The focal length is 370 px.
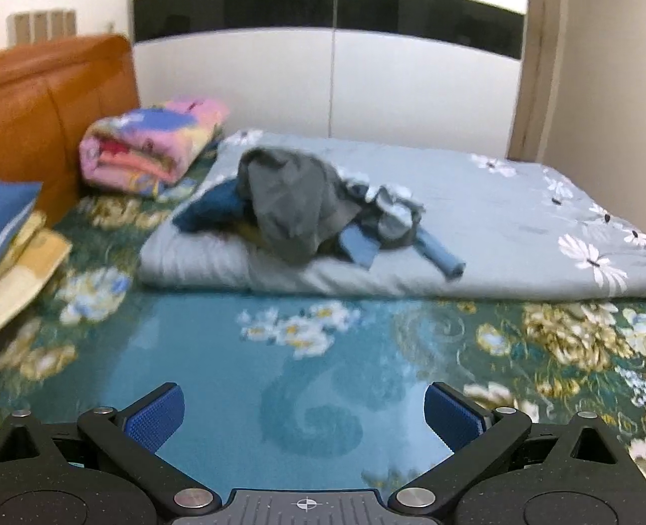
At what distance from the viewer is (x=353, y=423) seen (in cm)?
50.9

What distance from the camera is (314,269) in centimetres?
75.5

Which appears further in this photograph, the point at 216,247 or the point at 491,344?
the point at 216,247

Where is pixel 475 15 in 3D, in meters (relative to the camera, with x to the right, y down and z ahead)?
(0.809, -1.330, 1.552)

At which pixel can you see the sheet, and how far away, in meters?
(220, 360), 0.607 meters

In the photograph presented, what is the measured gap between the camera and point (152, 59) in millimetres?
1665

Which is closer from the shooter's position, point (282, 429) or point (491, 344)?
point (282, 429)

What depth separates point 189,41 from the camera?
5.370 ft

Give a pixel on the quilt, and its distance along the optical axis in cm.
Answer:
(510, 238), 89.4 cm

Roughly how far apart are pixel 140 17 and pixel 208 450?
209.7 centimetres

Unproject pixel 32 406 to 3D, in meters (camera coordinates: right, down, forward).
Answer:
(-0.505, 0.236, 0.471)

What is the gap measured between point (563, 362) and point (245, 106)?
1827 mm

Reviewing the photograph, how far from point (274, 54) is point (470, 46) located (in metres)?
1.025

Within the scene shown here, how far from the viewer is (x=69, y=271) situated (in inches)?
31.57

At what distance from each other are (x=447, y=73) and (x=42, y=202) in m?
1.915

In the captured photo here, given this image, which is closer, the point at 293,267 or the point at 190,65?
the point at 293,267

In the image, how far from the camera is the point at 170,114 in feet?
4.389

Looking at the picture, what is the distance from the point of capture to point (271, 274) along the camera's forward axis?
2.445 ft

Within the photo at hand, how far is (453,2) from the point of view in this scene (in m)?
1.524
